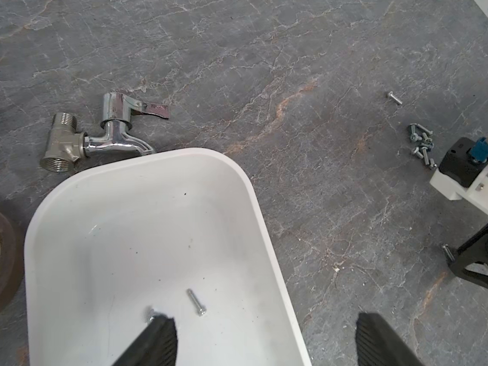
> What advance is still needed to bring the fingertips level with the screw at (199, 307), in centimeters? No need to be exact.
11
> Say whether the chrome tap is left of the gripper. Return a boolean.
true
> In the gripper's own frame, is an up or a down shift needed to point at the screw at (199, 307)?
down
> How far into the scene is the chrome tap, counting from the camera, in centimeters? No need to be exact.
27
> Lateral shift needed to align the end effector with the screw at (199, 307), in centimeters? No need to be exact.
left 5
